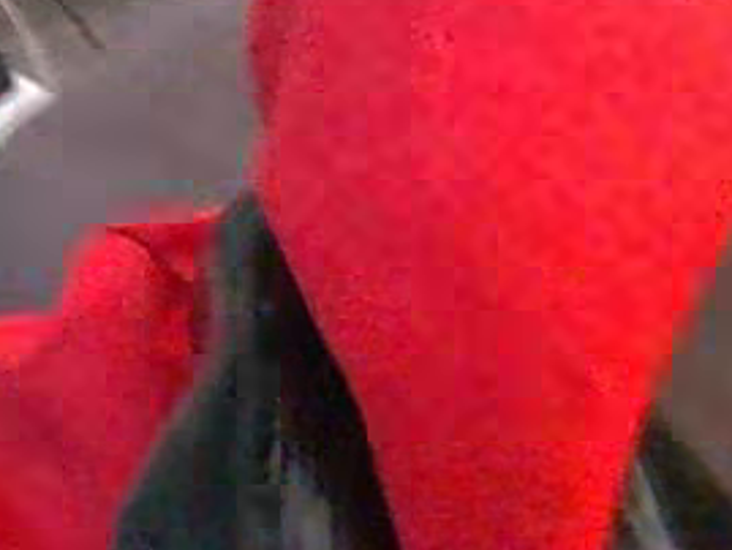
- the surface at (x=447, y=521) z distance from camera: 2.3 inches
- the surface at (x=341, y=219) camera range: 2.5 inches
- the surface at (x=311, y=385) z distance from camera: 2.4 inches
- camera-to-surface at (x=346, y=426) distance: 2.4 inches
- viewer distance to the surface at (x=444, y=170): 2.4 inches
